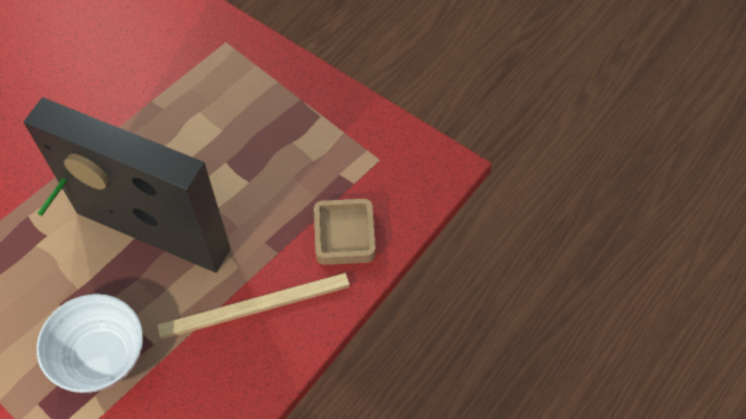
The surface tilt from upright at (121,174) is 0°.
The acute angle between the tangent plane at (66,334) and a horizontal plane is 49°.
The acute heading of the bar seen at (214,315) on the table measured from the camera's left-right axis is 17°.
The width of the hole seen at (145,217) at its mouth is 0.036m.
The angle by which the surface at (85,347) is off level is 1°.
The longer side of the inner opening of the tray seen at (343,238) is 0.072m.
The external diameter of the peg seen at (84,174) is 0.055m.
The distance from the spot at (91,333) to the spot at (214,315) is 0.158m.
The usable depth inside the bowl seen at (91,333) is 0.044m.
